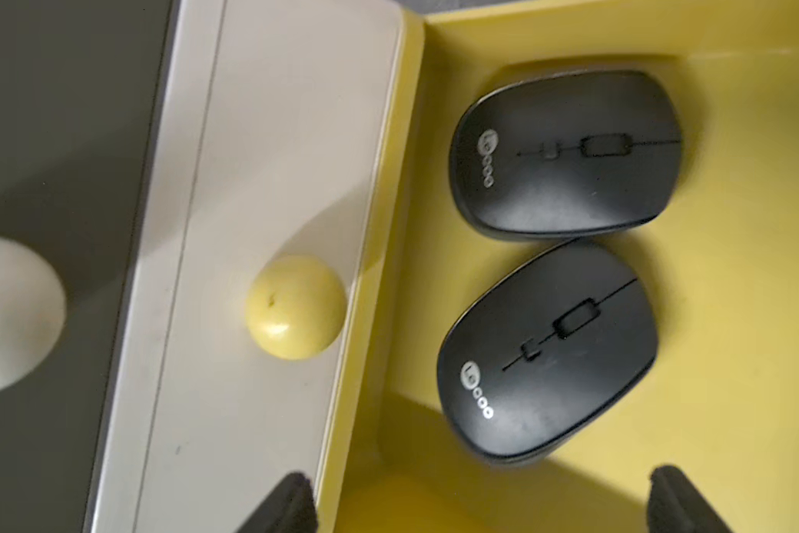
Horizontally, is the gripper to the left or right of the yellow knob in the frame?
right

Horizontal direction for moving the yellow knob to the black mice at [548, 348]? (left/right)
right

